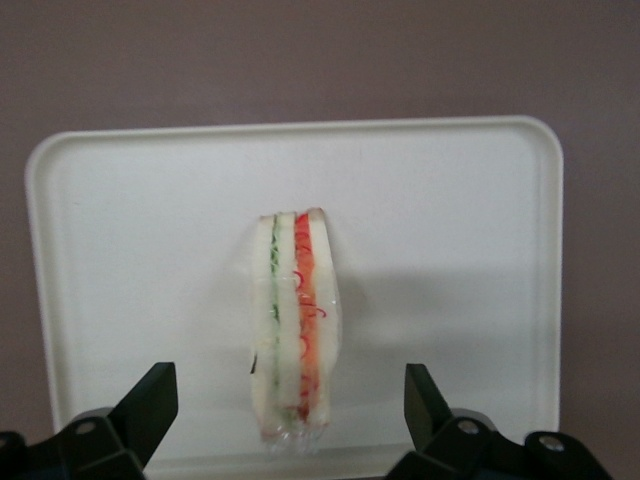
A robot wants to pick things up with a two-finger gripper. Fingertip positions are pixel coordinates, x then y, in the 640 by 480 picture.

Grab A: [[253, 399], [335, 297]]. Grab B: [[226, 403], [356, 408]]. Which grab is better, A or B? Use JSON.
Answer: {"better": "B", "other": "slips"}

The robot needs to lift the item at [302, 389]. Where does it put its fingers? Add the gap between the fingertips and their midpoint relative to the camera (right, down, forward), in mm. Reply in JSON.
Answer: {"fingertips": [[231, 338], [359, 328]], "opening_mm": 75, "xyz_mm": [-15, 52, 226]}

